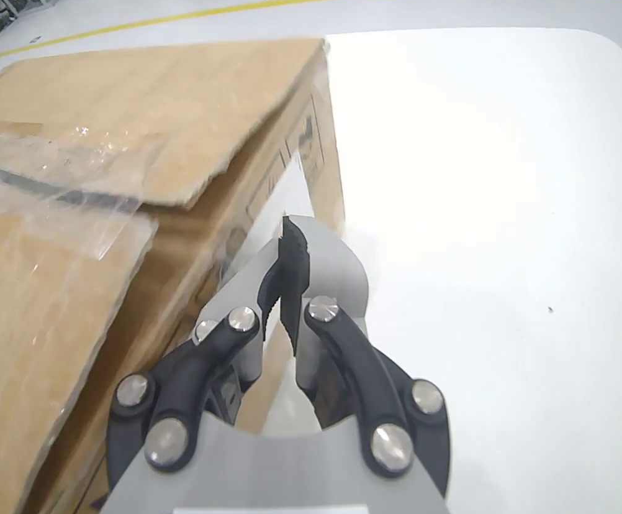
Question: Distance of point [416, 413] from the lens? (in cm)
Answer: Its depth is about 7.0 centimetres.

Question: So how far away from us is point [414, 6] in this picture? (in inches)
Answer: Close to 61.5 inches.

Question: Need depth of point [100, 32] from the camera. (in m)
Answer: It's 2.258 metres away.

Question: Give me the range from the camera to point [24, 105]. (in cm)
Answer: About 16.3 centimetres.

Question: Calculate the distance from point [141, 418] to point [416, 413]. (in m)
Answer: About 0.061 metres, straight-line.

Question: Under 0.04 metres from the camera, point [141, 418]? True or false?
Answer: False

